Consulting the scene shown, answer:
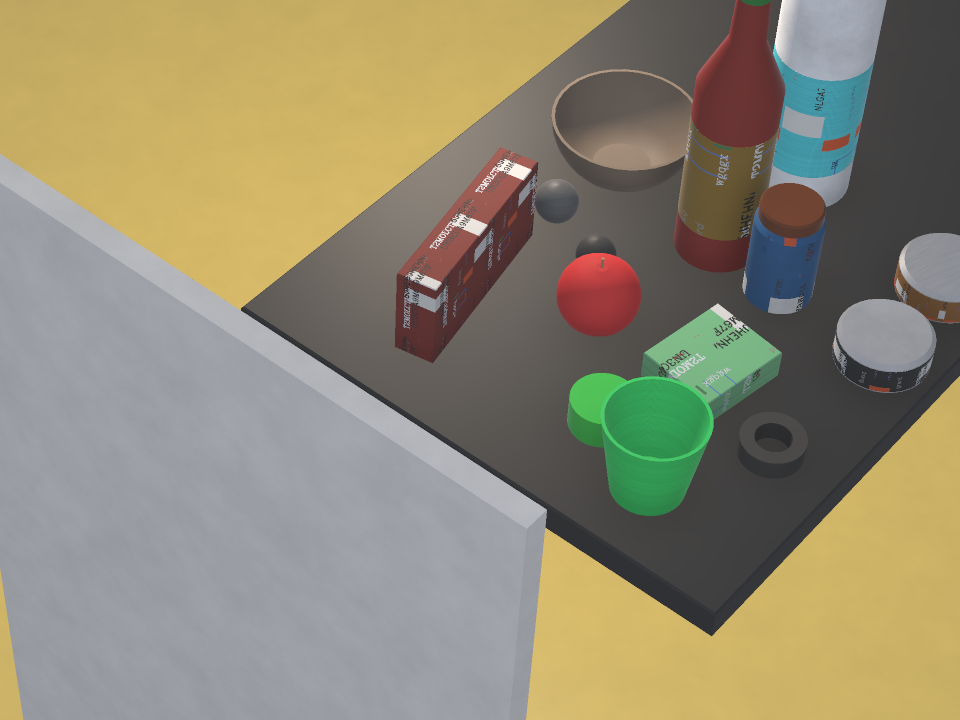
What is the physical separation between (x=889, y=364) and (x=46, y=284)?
29.23 inches

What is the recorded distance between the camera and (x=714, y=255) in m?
2.236

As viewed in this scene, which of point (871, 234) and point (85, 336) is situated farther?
point (871, 234)

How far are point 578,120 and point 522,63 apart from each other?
1204 millimetres

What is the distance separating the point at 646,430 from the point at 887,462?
1.049 m

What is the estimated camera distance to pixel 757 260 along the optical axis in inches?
85.88

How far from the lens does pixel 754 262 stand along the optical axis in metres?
2.187

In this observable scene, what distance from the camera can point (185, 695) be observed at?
2019 millimetres

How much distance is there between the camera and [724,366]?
2.134 metres

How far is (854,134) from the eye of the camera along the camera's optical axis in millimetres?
2265

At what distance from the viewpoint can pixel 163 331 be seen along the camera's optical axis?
1706 millimetres

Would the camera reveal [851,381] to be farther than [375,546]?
Yes

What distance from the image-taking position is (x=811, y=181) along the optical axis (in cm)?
228.4

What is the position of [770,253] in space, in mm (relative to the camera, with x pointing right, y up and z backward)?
(247, 91, -2163)

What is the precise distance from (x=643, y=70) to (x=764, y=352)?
401mm

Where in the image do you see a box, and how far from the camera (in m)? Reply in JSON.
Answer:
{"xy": [715, 359], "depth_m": 2.139}

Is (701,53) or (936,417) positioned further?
(936,417)

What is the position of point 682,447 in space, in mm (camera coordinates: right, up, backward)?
(165, -71, -2072)
